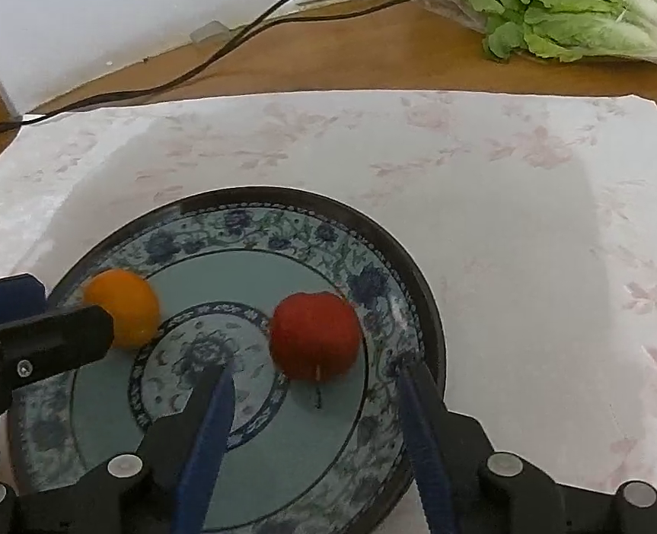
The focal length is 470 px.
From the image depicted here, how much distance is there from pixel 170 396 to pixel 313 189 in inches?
4.88

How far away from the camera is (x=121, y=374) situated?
7.00 inches

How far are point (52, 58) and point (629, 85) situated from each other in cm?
52.8

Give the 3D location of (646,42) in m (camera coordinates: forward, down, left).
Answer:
(0.256, -0.162, -0.234)

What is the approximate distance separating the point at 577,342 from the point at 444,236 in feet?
0.246

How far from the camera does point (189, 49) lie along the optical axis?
0.423 meters

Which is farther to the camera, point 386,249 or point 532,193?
point 532,193

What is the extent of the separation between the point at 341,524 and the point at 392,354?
0.063 metres

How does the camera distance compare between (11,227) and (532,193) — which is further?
(11,227)

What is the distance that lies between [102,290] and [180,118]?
194 mm

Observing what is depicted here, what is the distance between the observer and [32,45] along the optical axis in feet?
1.221

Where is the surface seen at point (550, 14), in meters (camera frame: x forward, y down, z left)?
(0.292, -0.192, -0.172)

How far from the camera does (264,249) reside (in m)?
0.208

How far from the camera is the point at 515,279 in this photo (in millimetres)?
182

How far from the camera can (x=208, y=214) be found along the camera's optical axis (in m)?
0.218

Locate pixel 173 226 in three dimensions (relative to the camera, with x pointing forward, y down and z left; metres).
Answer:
(0.217, -0.019, 0.075)

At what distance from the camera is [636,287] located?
168 mm

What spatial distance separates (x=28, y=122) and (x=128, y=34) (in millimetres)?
137

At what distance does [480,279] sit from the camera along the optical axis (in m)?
0.185

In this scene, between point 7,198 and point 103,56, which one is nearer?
point 7,198

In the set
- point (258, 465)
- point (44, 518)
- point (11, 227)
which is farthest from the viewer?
point (11, 227)

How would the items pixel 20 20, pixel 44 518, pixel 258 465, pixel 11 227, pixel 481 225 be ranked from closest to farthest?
pixel 44 518 → pixel 258 465 → pixel 481 225 → pixel 11 227 → pixel 20 20

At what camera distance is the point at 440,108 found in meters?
0.269
